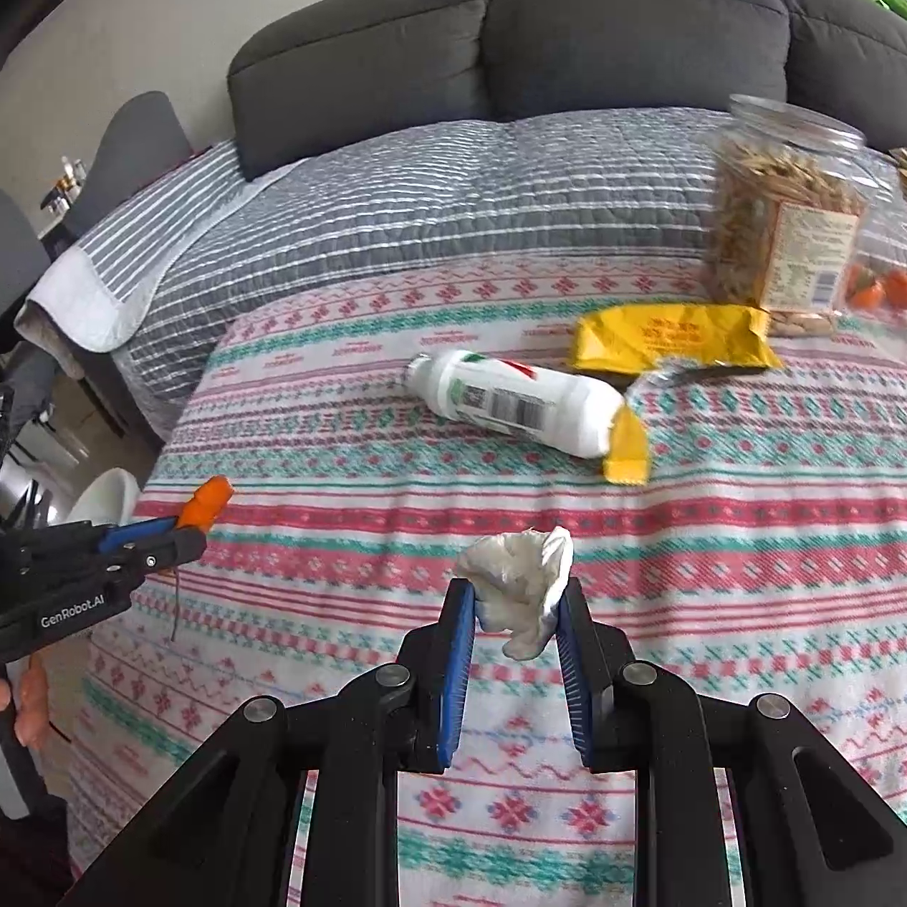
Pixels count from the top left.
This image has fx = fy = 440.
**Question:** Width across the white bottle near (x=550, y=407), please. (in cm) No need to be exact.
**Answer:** 3

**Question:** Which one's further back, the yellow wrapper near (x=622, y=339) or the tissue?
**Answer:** yellow wrapper

